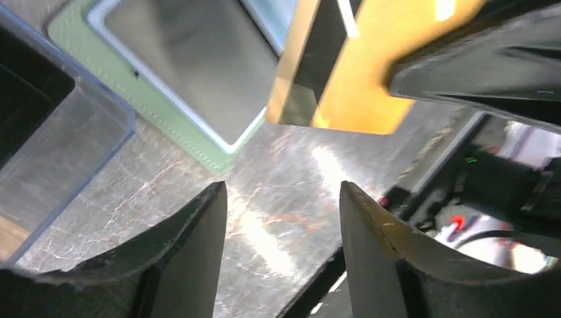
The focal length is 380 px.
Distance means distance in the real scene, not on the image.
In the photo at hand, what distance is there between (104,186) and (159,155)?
2.8cm

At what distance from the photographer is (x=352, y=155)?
281 mm

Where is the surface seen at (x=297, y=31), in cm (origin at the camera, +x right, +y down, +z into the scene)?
(0.5, -3.9, 11.4)

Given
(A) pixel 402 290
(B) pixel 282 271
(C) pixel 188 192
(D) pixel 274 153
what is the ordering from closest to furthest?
(A) pixel 402 290
(C) pixel 188 192
(D) pixel 274 153
(B) pixel 282 271

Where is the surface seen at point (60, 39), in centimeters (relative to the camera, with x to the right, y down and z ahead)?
(-8.3, -4.5, 14.2)

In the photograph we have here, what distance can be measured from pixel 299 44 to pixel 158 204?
116mm

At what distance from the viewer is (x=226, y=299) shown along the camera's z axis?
24.7cm

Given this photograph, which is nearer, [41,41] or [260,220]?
[41,41]

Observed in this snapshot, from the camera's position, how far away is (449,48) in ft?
0.381

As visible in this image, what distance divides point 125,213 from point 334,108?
0.368ft

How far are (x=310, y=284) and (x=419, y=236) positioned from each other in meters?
0.226

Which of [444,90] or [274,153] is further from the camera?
[274,153]

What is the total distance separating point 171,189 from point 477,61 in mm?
148

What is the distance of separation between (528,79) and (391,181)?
0.687 ft

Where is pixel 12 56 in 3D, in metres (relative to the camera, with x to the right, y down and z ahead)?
(-0.092, -0.035, 0.130)

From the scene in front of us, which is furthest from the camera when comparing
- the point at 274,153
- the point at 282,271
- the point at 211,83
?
the point at 282,271

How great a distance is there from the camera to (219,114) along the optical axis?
0.615ft

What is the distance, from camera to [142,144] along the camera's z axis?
17.7cm

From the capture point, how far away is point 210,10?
0.547 feet

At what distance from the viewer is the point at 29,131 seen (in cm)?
13.9

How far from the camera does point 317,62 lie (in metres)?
0.123

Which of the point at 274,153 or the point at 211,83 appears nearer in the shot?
the point at 211,83

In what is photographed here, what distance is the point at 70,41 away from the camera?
0.473ft
